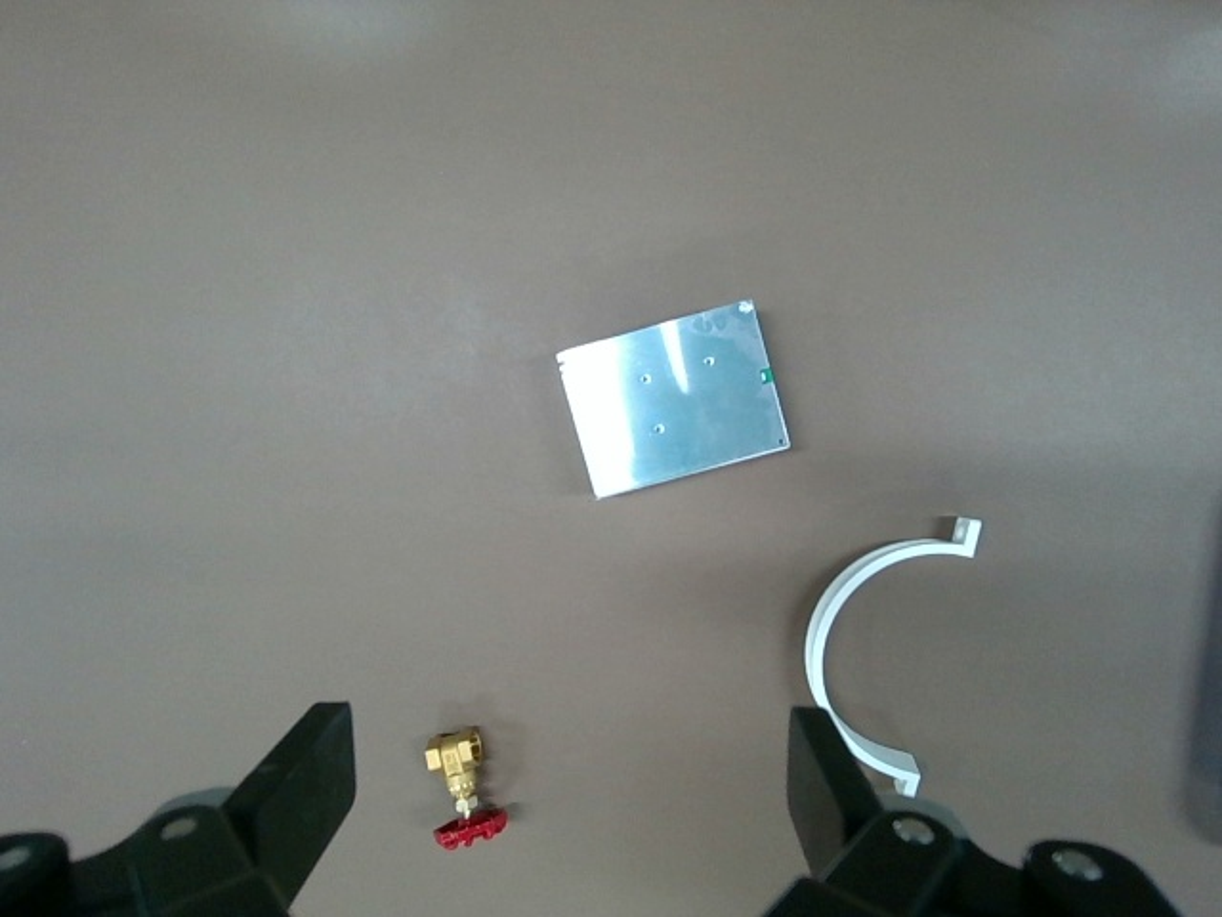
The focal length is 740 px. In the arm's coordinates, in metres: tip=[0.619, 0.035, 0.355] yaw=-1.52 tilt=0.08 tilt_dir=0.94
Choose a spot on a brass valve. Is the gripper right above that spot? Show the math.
Brass valve: at (455, 753)
Where the gripper would land: (634, 534)
Offset right in the image ~ -0.129 m
Offset up in the image ~ -0.154 m
Image right, in the arm's axes = (cos(yaw), sin(yaw)) = (cos(-1.52), sin(-1.52)) = (0.051, -0.999)
Image up, in the arm's axes = (-sin(yaw), cos(yaw)) = (0.999, 0.051)
Move = offset right * image right + offset up * image up = -0.129 * (0.051, -0.999) + (-0.154) * (0.999, 0.051) = (-0.160, 0.121) m
New position = tip + move = (0.619, 0.035) + (-0.160, 0.121) = (0.459, 0.156) m
Distance to move = sqrt((-0.160)**2 + 0.121**2) = 0.201 m
Lined up (within 0.02 m)? 0.201 >= 0.02, so no
